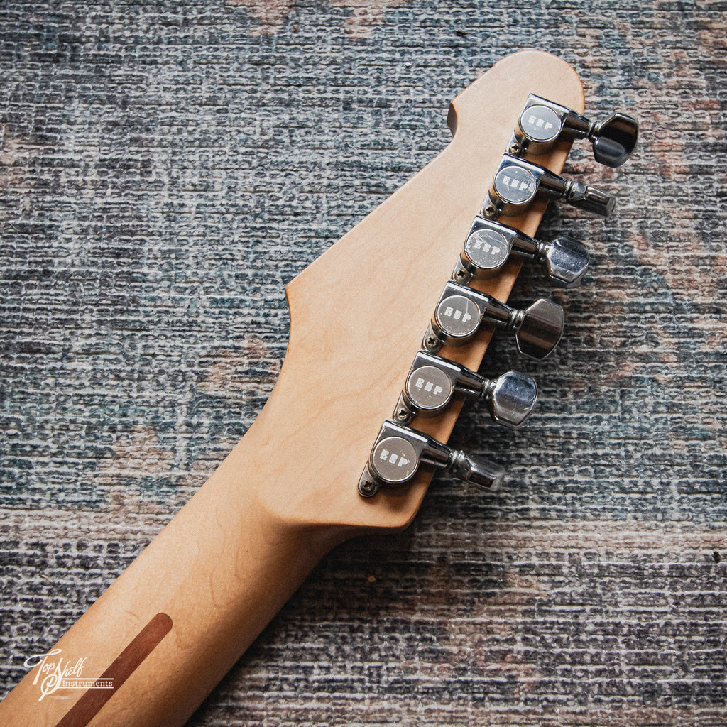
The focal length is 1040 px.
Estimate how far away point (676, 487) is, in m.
0.39
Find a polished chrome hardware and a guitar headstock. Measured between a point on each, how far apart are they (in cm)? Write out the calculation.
Polished chrome hardware: pixel (418, 453), depth ≈ 34.6 cm
Guitar headstock: pixel (410, 302), depth ≈ 36.3 cm
Gap in the image plane ≈ 5.1 cm
Depth gap = 36.3 − 34.6 = 1.7 cm
Total distance = √(gap in the image plane² + depth gap²) = √(5.1² + 1.7²) = 5.4 cm
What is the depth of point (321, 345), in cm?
36.1
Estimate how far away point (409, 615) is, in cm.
38.3
